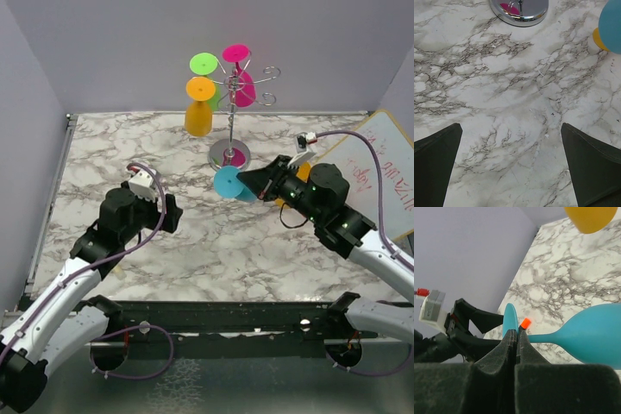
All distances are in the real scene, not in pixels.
the point at (594,242) to the point at (581,227) straight line ... 10.0 in
depth at the point at (581,227) ... 12.8 in
direct distance the point at (559,242)–the point at (606,321) ... 22.8 in
the point at (596,295) or the point at (523,312) in front ... the point at (596,295)
depth to the point at (594,242) ... 21.1 in
range the point at (614,225) to the point at (523,312) ... 16.2 in
range to the point at (614,225) ... 20.0 in
